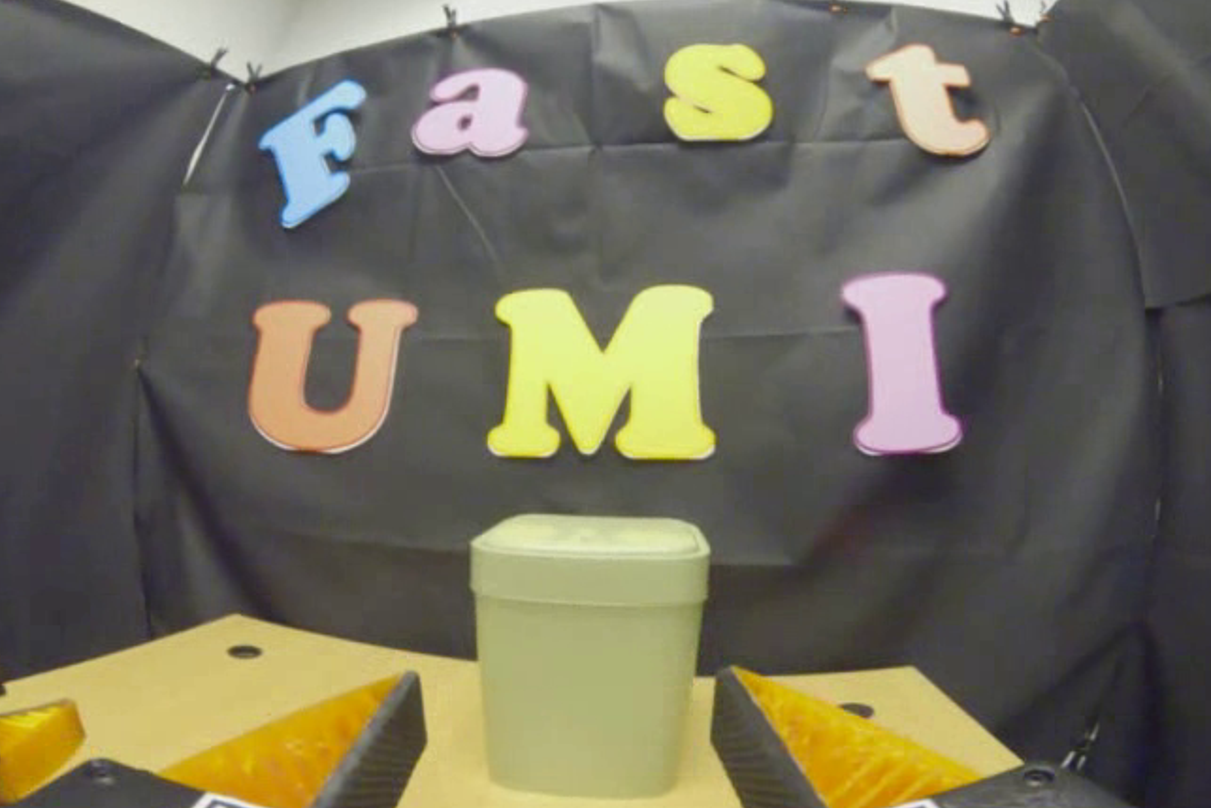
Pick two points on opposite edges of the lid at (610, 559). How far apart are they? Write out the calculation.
Actual span ≈ 19.0 cm
Edge pixels: (471, 559), (707, 559)
Apparent span = 707 − 471 = 236 px
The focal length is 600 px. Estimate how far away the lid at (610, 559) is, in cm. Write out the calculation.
Distance from the camera = focal length × actual span / apparent span = 600 × 19.0 / 236 = 48.3 cm
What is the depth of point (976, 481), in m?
0.73
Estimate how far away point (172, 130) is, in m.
0.92
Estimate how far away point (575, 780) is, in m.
0.47
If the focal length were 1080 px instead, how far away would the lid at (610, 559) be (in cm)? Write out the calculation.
Distance from the camera = focal length × actual span / apparent span = 1080 × 19.0 / 236 = 86.9 cm
